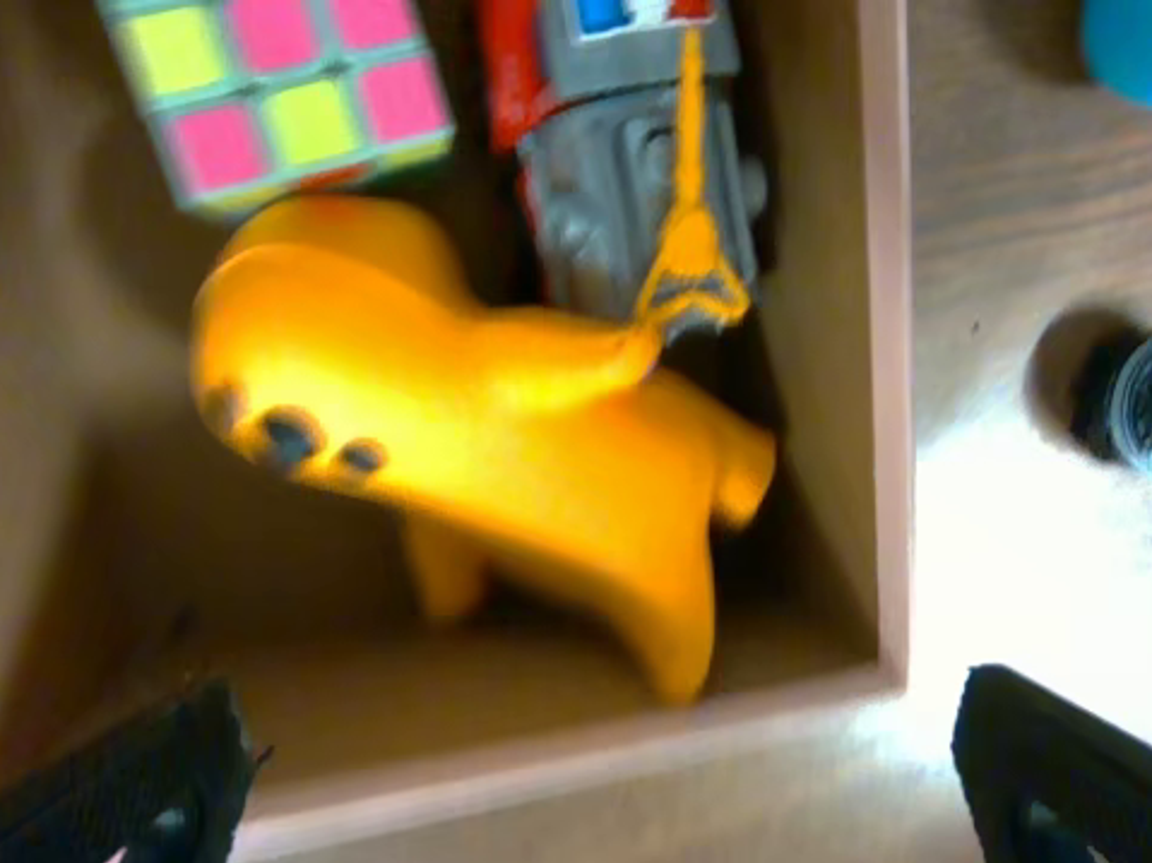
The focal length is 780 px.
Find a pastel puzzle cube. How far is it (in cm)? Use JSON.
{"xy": [289, 97], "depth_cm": 16.2}
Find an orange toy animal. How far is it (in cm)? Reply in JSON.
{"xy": [499, 419], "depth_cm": 17.0}
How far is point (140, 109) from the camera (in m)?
0.21
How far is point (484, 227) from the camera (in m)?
0.23
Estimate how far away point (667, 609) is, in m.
0.18
